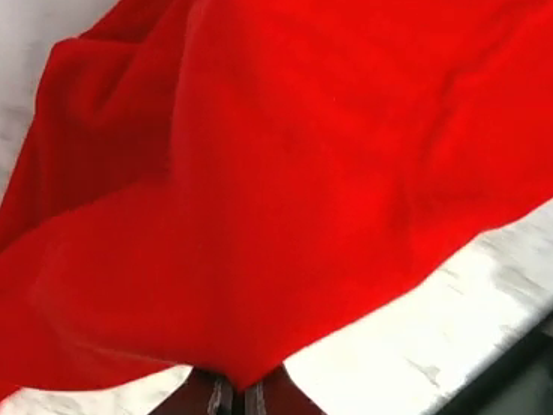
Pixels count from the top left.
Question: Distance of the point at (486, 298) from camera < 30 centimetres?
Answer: no

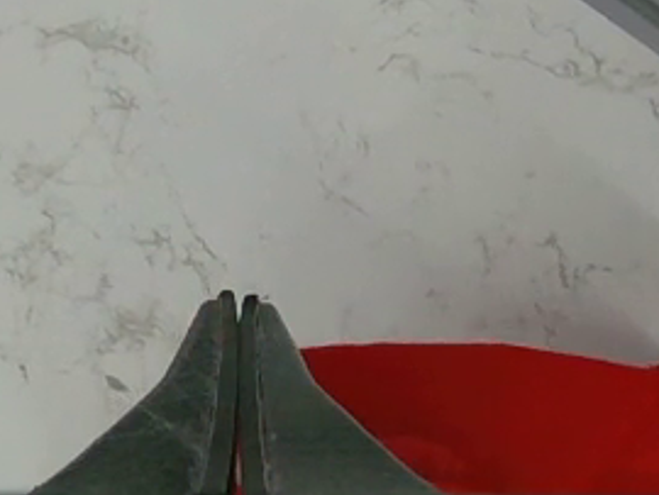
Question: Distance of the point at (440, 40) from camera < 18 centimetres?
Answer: no

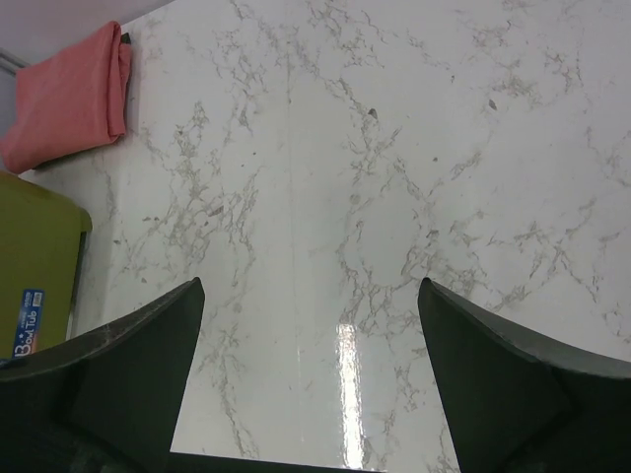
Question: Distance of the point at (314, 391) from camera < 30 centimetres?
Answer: no

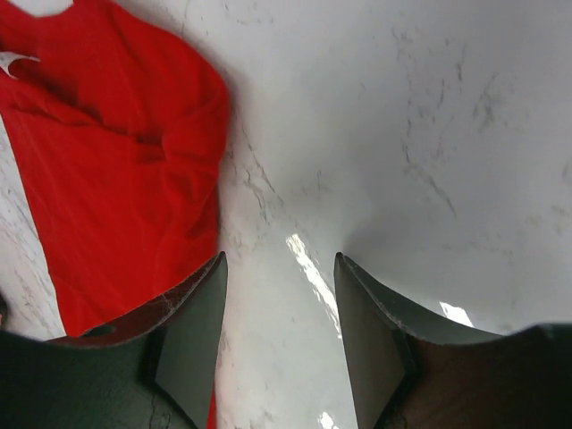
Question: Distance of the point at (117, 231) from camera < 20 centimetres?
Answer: no

